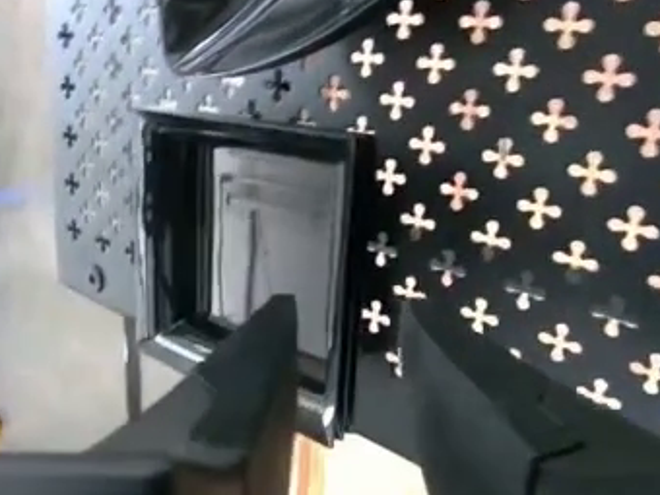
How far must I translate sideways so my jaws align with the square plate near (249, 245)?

left 2.4 cm

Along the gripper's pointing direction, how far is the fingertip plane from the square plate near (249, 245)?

roughly 5.2 cm

